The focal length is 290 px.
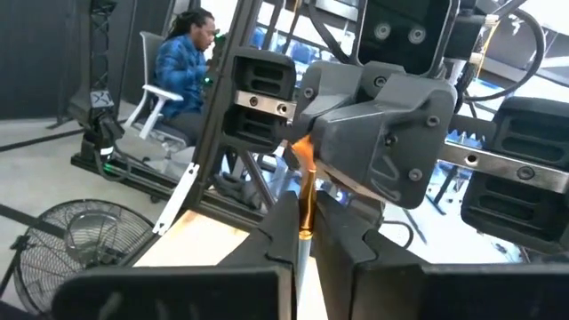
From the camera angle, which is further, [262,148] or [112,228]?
[112,228]

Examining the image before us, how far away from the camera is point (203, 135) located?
58.0cm

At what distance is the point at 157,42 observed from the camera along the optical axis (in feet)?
6.271

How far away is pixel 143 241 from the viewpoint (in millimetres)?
491

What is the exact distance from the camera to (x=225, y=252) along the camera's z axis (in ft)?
1.766

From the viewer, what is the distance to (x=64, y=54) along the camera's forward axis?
2511 millimetres

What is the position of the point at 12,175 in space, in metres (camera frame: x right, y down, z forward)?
(-1.668, 0.110, 1.770)

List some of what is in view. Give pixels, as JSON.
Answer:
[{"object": "thin paintbrush", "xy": [303, 212]}]

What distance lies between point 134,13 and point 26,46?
0.894 m

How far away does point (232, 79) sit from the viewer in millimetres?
182

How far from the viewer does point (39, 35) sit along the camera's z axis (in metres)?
2.312

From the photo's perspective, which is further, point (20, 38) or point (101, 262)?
point (20, 38)

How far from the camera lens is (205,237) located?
1.837 feet

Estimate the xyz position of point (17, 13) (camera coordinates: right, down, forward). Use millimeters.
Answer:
(-1998, -1080, 2163)

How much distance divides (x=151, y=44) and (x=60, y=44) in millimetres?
1221

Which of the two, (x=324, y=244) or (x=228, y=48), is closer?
(x=324, y=244)

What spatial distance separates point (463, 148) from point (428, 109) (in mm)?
27

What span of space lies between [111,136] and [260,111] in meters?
0.560
